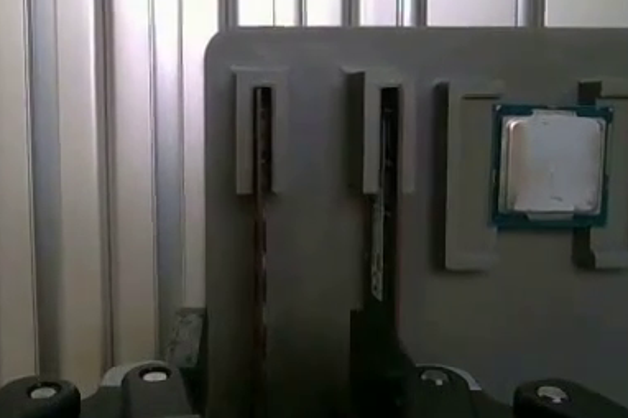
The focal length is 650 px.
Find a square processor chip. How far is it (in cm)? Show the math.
Location: (551, 150)
Endpoints: (551, 107), (551, 226)
Apparent size = 226 - 107 = 119 px
Physical size ≈ 3.6 cm
Depth = focal length × physical size / apparent size = 650 × 3.6 / 119 = 19.7 cm
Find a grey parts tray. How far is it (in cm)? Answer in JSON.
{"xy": [605, 306], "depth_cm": 21.1}
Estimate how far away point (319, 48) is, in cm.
20.2
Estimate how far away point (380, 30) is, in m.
0.203
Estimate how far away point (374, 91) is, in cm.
18.2
